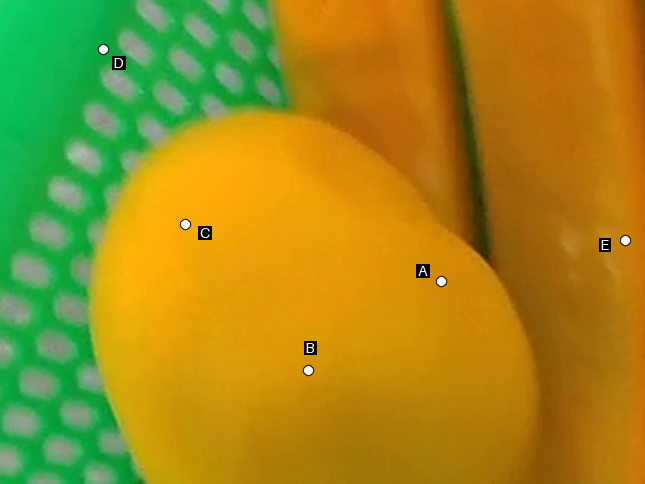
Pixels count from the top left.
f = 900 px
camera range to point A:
4.9 in.
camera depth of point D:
6.1 in.
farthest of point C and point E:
Point E.
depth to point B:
4.6 in.
